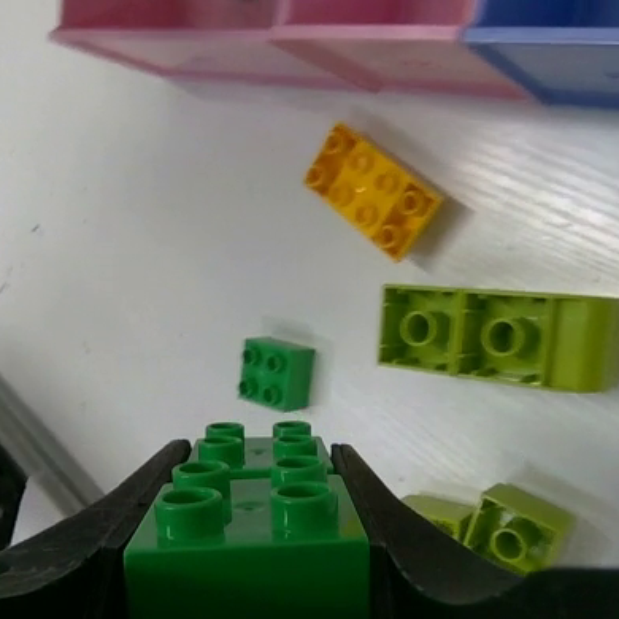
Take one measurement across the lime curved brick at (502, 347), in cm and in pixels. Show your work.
Physical span ≈ 3.1 cm
Edge pixels: (500, 381), (506, 292)
Span in pixels = √((506 − 500)² + (381 − 292)²) = 89 px
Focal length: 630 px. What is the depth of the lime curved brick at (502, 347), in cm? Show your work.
Distance from the camera = focal length × physical span / span in pixels = 630 × 3.1 / 89 = 21.9 cm
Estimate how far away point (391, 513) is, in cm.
9.8
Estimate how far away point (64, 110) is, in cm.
43.1
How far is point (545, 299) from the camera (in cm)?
20.3
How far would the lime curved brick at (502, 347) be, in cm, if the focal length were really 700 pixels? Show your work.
Distance from the camera = focal length × physical span / span in pixels = 700 × 3.1 / 89 = 24.4 cm
